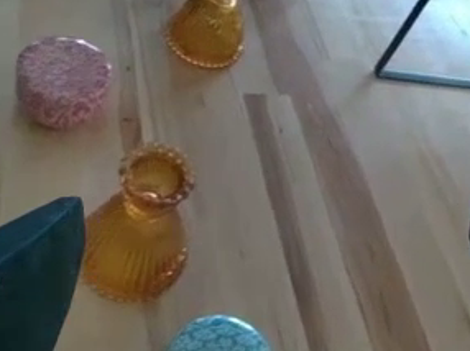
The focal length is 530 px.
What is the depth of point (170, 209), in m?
0.281
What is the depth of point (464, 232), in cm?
42.5
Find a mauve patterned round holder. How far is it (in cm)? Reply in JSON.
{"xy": [61, 66], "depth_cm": 36.2}
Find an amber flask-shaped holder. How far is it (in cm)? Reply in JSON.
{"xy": [204, 31], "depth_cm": 44.4}
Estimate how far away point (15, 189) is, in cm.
33.9
